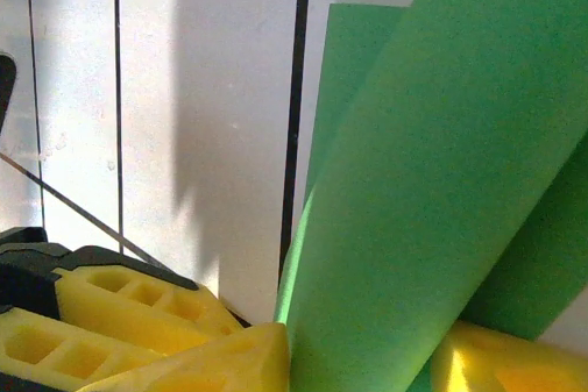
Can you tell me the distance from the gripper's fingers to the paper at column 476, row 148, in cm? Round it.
About 5 centimetres.
